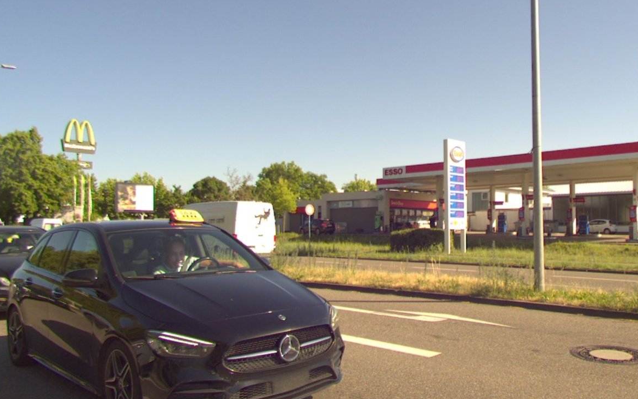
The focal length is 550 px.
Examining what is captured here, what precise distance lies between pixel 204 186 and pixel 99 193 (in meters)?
16.4

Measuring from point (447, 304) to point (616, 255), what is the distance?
2262 centimetres

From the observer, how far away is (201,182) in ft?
248

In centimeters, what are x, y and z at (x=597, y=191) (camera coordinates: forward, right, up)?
(5550, 2977, 87)

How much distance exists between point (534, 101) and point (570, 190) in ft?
185

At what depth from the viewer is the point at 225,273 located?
4.98 metres

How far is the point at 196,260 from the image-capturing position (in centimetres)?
622

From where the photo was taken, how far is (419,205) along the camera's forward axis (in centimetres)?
5847

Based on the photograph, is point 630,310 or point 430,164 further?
point 430,164

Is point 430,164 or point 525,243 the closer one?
point 525,243

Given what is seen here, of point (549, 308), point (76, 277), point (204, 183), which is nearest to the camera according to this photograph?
point (76, 277)

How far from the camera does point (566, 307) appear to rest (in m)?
8.31

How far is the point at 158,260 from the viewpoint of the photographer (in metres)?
6.41

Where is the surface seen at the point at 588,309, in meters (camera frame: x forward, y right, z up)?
(7.97, 4.16, -1.66)

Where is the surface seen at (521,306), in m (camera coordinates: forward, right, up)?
(8.81, 3.40, -1.75)

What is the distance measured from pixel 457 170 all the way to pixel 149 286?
1048 inches

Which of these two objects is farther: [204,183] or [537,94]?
[204,183]

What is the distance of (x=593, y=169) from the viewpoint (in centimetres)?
3762

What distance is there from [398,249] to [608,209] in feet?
106

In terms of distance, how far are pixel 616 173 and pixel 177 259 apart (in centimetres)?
4150

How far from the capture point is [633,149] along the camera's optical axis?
100 feet

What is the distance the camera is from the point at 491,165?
124 ft

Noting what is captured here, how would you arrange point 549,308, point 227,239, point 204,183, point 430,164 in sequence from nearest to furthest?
point 227,239, point 549,308, point 430,164, point 204,183
